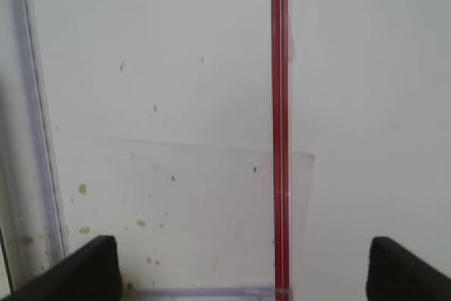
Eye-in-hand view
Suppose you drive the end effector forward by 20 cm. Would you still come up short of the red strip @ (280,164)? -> No.
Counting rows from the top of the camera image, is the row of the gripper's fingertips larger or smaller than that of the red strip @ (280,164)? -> Larger.
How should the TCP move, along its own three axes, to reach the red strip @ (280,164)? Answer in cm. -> Right: 2.6 cm / down: 2.1 cm / forward: 13.8 cm.
